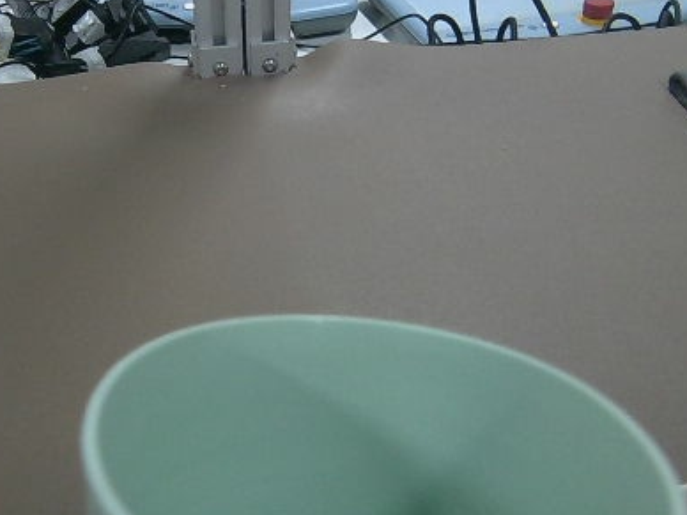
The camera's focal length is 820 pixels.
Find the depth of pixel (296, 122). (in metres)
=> Approx. 0.447 m
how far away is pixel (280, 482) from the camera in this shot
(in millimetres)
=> Approx. 157 mm
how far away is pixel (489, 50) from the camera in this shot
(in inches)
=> Approx. 21.4 in
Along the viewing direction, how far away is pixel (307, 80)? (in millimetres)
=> Approx. 493 mm
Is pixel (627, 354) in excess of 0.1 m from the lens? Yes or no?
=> Yes
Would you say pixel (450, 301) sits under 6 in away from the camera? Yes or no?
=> No
